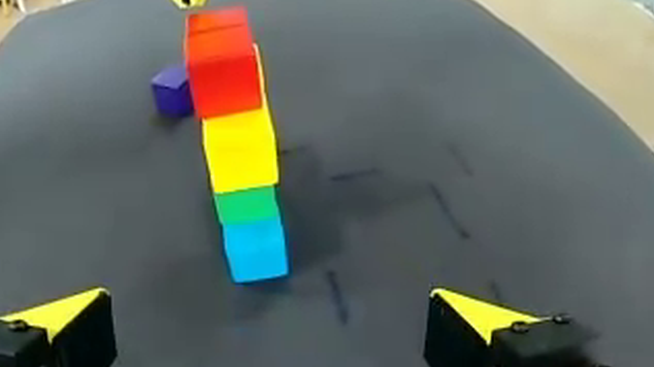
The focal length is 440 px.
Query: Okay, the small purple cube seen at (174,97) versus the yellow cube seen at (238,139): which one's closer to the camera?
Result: the yellow cube
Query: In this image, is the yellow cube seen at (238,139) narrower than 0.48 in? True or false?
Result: false
